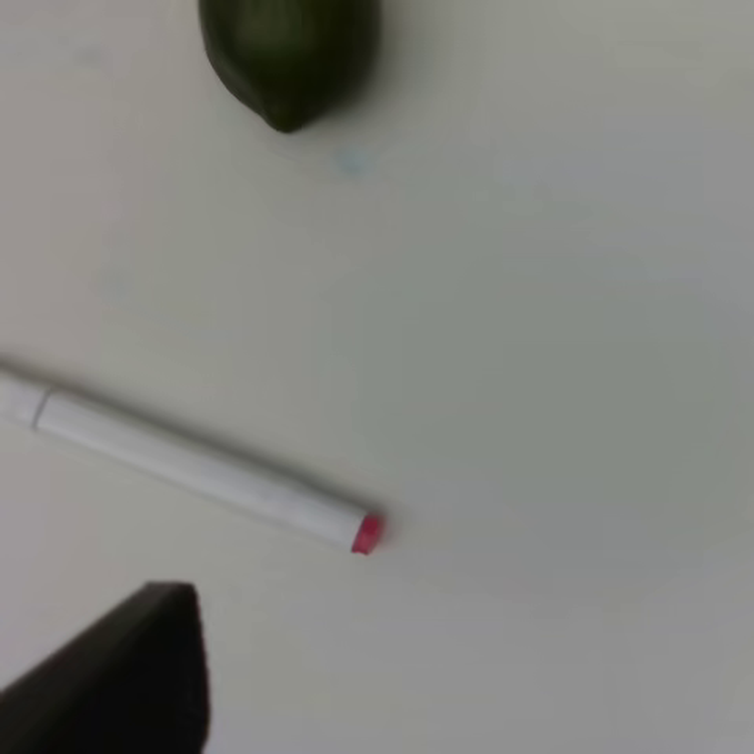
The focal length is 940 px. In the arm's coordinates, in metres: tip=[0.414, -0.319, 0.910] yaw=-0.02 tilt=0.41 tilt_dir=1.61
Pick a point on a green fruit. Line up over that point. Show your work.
Green fruit: at (291, 47)
Where the gripper would land: (527, 486)
Error right in the image ≈ -0.067 m
Error up in the image ≈ 0.127 m
Image right, in the arm's axes = (cos(yaw), sin(yaw)) = (cos(-0.02), sin(-0.02)) = (1.000, -0.020)
Image up, in the arm's axes = (-sin(yaw), cos(yaw)) = (0.020, 1.000)
Move = error right × image right + error up × image up = -0.067 × (1.000, -0.020) + 0.127 × (0.020, 1.000) = (-0.064, 0.128) m
Target = tip + move = (0.414, -0.319) + (-0.064, 0.128) = (0.350, -0.191) m
Distance to move = √((-0.064)² + 0.128²) = 0.143 m
Lined up already (within 0.02 m)? 0.143 ≥ 0.02, so no
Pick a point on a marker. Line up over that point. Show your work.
Marker: at (189, 462)
Where the gripper would land: (527, 486)
Error right in the image ≈ -0.107 m
Error up in the image ≈ 0.008 m
Image right, in the arm's axes = (cos(yaw), sin(yaw)) = (cos(-0.02), sin(-0.02)) = (1.000, -0.020)
Image up, in the arm's axes = (-sin(yaw), cos(yaw)) = (0.020, 1.000)
Move = error right × image right + error up × image up = -0.107 × (1.000, -0.020) + 0.008 × (0.020, 1.000) = (-0.107, 0.010) m
Target = tip + move = (0.414, -0.319) + (-0.107, 0.010) = (0.307, -0.309) m
Distance to move = √((-0.107)² + 0.010²) = 0.107 m
Lined up already (within 0.02 m)? 0.107 ≥ 0.02, so no
